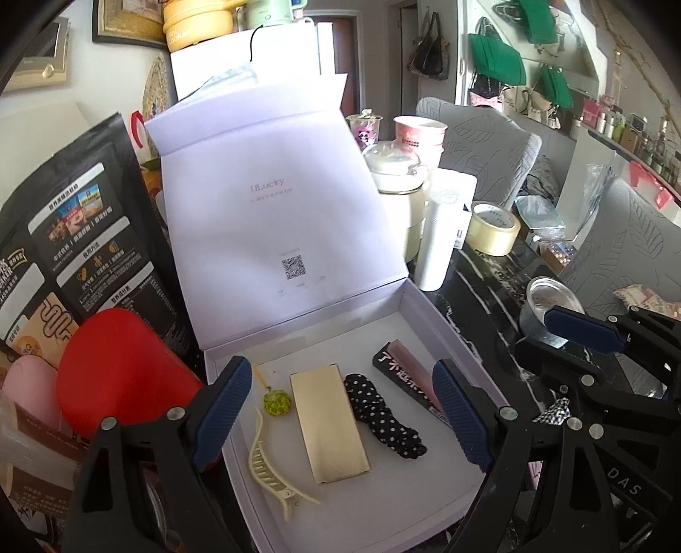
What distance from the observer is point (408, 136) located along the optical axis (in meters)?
0.342

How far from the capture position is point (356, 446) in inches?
6.89

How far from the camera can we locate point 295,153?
0.252 metres

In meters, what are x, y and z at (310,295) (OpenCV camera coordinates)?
(-0.028, 0.007, 0.245)

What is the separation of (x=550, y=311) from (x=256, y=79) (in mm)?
474

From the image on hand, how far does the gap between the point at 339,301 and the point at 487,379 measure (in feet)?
0.517

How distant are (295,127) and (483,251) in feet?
1.113

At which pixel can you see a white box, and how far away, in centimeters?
(429,314), 25.1 centimeters

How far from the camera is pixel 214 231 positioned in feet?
0.747

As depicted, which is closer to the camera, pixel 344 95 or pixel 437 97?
pixel 437 97

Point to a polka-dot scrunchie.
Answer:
(379, 416)

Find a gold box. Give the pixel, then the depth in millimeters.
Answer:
(331, 426), 187 millimeters

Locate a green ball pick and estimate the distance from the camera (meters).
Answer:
(276, 403), 0.218 meters

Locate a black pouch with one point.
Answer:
(72, 255)

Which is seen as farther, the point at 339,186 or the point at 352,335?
the point at 352,335

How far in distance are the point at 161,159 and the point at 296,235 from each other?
189 millimetres

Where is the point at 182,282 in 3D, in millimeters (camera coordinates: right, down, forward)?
(-149, -6, 217)

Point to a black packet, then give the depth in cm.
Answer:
(399, 374), 23.5 cm

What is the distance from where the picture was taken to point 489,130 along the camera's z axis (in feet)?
1.591

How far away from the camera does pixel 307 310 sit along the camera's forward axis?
24.4 centimetres

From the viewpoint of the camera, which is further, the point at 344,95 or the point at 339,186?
the point at 344,95

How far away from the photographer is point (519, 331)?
0.915ft

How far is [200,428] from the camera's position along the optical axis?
0.064 metres
